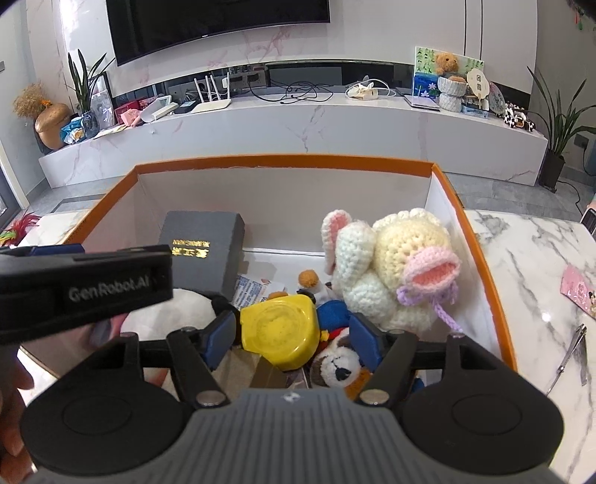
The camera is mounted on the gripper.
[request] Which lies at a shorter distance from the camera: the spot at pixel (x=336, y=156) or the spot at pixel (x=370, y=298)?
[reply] The nearer one is the spot at pixel (x=370, y=298).
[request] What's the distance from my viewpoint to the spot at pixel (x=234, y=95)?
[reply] 50.7 inches or so.
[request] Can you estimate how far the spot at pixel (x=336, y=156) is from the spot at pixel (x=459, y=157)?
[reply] approx 49.9 inches
